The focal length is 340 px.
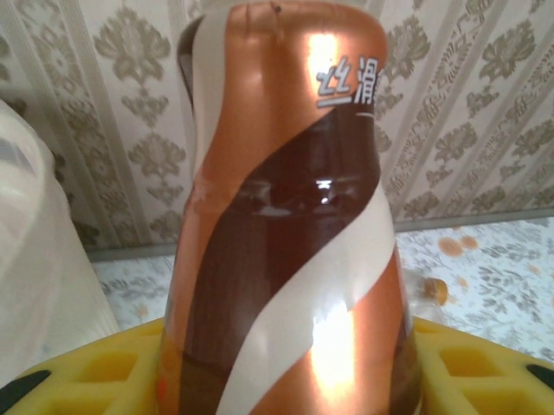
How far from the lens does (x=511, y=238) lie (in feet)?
1.950

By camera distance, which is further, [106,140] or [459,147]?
[459,147]

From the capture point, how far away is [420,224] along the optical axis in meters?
0.612

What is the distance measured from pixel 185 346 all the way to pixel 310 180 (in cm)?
3.8

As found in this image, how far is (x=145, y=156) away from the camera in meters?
0.419

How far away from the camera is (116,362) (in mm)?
71

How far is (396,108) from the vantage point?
0.432 metres

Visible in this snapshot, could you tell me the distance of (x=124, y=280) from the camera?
1.561 feet

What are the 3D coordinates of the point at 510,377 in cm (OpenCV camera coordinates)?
(4.2, 3.1, 6.1)

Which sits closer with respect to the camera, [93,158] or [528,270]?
[93,158]

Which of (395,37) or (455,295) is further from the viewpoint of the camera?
(455,295)

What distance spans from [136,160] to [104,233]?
15.4 centimetres

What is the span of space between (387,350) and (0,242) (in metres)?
0.383

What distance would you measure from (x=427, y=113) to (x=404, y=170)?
101mm

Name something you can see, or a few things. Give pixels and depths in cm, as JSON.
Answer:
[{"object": "copper-brown bottle", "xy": [286, 215], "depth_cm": 6.0}]

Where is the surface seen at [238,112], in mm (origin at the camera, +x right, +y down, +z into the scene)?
(-8, -18, 64)

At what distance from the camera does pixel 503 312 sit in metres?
0.494

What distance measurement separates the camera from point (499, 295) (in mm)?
513
